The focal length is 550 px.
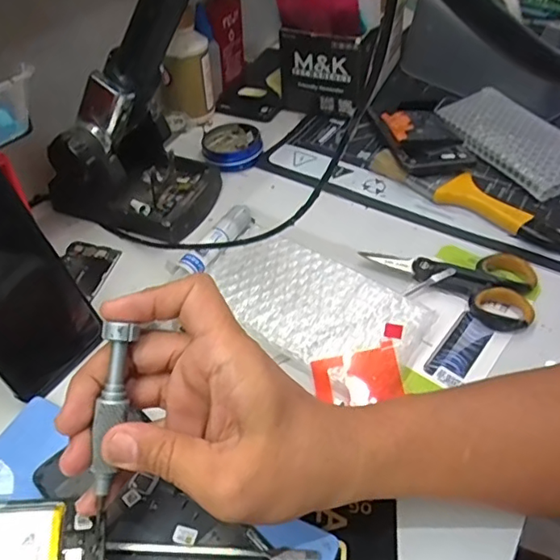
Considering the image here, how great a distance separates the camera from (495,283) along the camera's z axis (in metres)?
0.431

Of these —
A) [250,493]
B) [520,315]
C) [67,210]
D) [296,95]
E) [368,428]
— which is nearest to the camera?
[250,493]

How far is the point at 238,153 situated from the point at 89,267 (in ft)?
0.668

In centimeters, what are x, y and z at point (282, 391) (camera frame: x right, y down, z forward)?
(0.1, 5.2, 25.5)

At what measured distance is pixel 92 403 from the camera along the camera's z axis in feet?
0.866

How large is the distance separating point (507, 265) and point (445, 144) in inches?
5.82

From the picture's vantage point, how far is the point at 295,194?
53.6 cm

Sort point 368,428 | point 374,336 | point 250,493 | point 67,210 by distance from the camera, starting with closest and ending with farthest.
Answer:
1. point 250,493
2. point 368,428
3. point 374,336
4. point 67,210

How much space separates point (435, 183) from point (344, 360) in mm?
230

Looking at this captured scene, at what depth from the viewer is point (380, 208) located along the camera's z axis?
519 mm

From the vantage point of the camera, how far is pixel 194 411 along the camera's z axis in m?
0.280

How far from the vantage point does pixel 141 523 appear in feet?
1.020

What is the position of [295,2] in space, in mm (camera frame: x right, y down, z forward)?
(16, -284, 560)

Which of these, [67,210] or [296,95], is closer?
[67,210]

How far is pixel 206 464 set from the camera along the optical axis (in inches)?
9.49

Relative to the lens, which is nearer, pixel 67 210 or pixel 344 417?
pixel 344 417

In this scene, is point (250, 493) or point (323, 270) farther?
point (323, 270)

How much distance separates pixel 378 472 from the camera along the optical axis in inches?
10.70

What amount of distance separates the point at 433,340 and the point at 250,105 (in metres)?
0.380

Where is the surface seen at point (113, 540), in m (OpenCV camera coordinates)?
(-0.092, 0.143, 0.302)

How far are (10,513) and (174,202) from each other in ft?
0.988

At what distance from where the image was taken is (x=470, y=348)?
0.405 metres

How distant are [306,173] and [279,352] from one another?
0.754 ft
